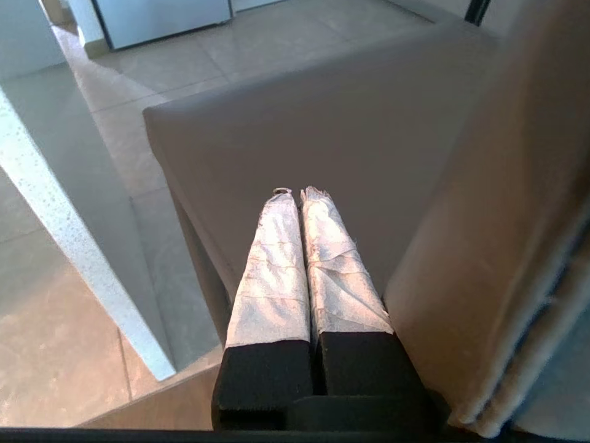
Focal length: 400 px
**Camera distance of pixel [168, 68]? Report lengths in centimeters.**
The depth is 184.9cm.

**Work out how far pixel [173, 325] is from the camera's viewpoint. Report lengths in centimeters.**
The depth is 92.3cm.

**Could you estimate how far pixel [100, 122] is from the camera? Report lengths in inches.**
Estimated at 61.1in.

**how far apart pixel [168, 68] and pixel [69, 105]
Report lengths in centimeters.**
About 126.0cm apart.

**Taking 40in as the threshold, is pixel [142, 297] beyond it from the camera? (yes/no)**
no

